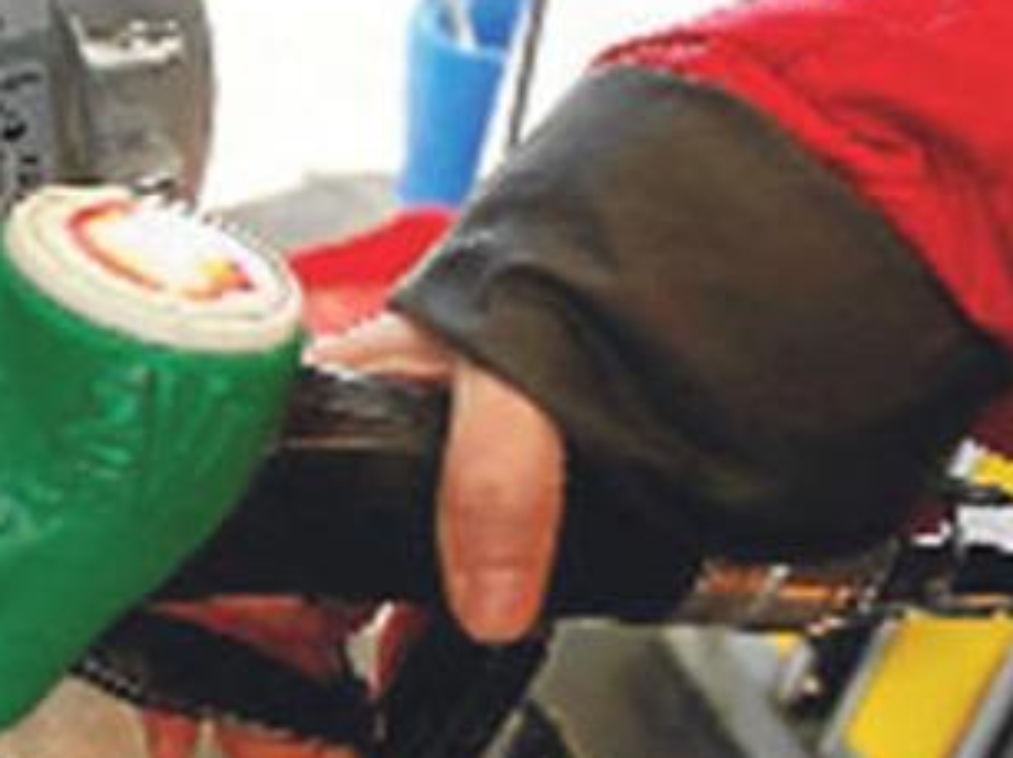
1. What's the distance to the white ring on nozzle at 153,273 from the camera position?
0.322 metres.
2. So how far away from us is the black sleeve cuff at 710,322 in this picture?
I'd estimate 0.433 metres.
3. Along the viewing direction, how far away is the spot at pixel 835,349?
I'd estimate 0.447 metres.
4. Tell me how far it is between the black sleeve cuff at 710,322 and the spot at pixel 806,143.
Estimated: 0.052 metres.
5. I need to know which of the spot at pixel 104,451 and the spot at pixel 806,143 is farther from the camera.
The spot at pixel 806,143, it's more distant.
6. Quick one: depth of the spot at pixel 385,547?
Its depth is about 0.397 metres.
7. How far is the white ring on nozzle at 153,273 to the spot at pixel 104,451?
It's about 0.029 metres.
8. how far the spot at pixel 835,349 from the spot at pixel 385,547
0.118 metres
